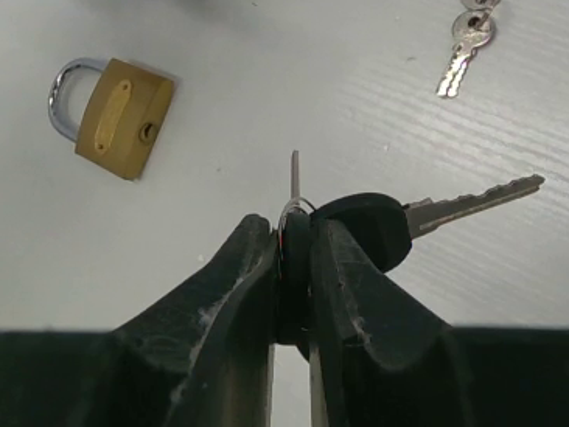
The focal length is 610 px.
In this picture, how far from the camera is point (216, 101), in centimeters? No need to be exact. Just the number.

36

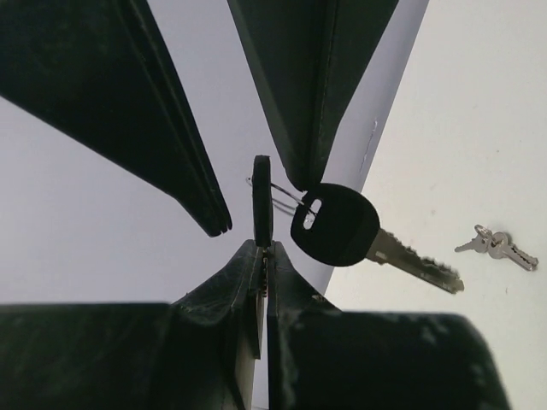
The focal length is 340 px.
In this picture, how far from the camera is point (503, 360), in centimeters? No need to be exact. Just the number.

22

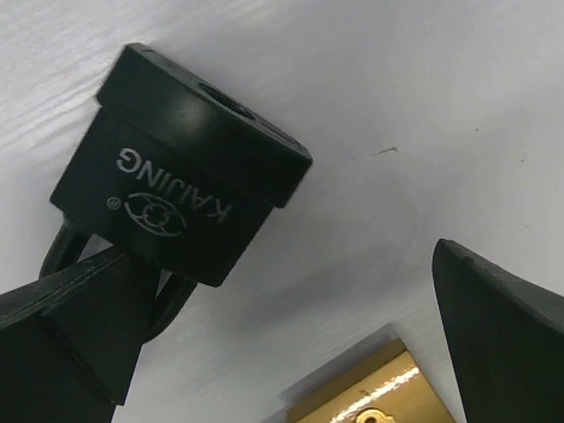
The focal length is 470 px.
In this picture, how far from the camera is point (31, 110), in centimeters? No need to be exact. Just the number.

14

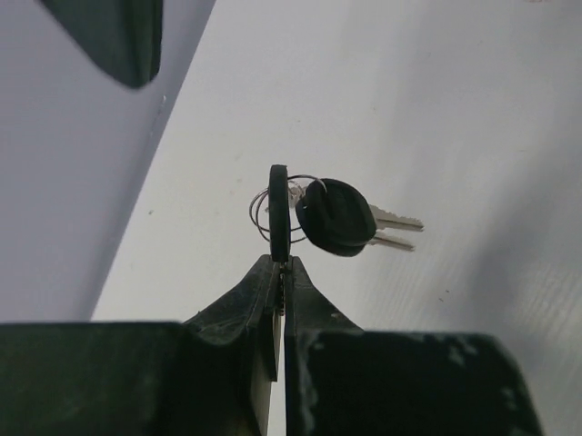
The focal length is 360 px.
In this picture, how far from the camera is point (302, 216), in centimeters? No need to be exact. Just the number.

12

